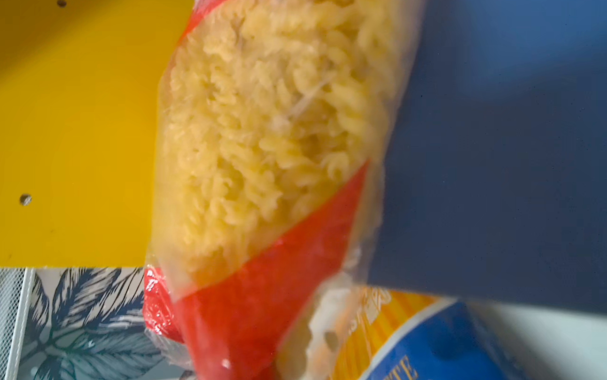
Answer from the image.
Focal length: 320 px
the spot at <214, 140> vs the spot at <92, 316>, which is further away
spot at <92, 316>
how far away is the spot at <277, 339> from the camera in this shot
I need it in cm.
6.9
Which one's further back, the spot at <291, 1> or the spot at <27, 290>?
spot at <27, 290>
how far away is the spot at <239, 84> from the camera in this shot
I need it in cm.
8.4
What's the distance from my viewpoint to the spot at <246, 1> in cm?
8.6
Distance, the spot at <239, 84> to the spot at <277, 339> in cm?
5.9
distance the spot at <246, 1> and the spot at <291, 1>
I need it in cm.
1.9
